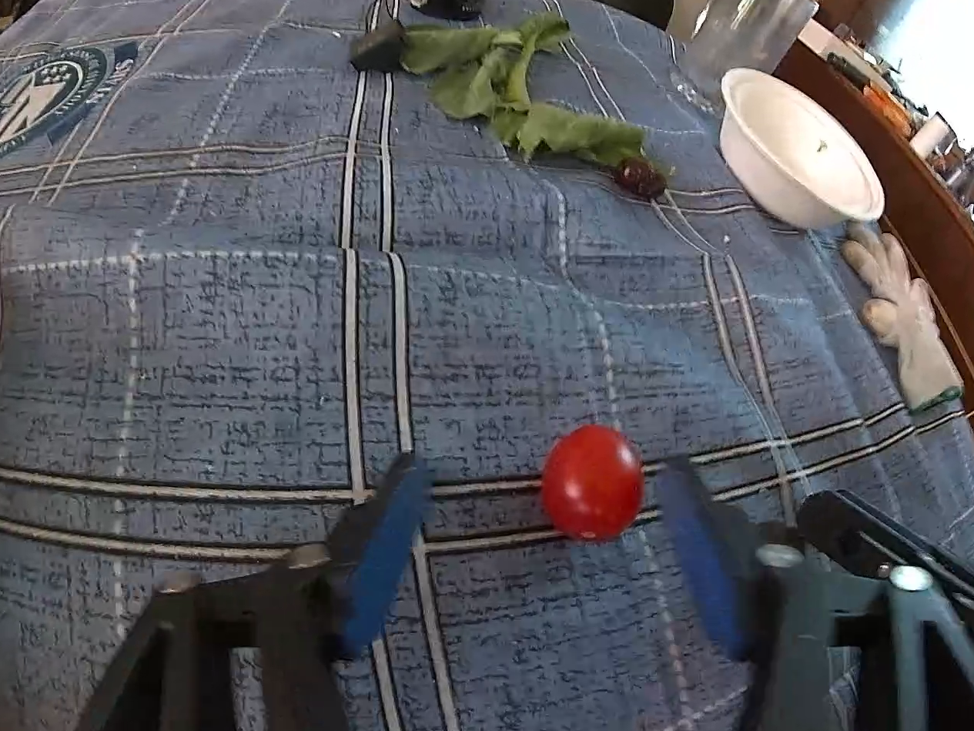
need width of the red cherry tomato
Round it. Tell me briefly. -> Maybe 3 cm.
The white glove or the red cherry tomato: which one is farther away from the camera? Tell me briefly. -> Looks like the white glove.
